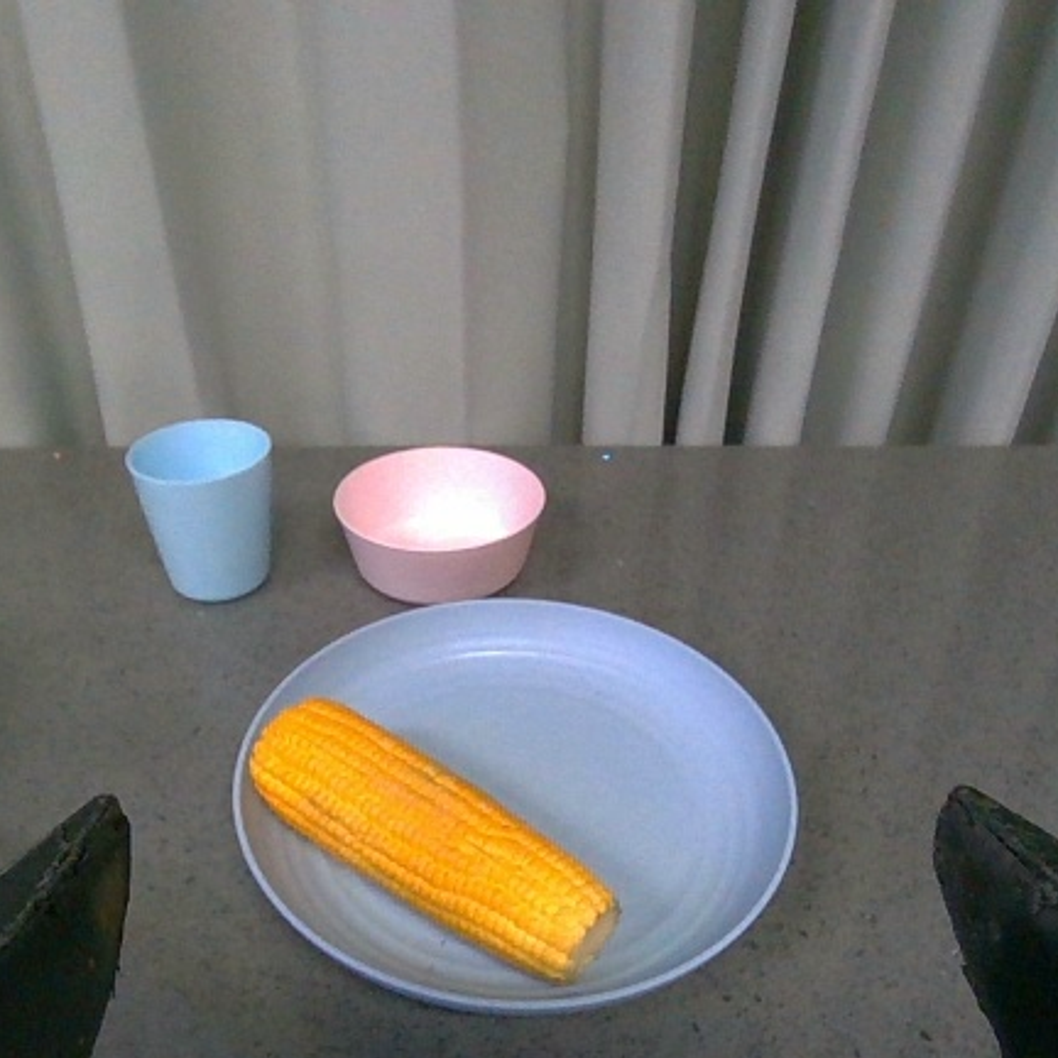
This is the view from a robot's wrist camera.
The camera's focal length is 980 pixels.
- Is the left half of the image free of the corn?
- no
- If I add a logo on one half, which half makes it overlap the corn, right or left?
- left
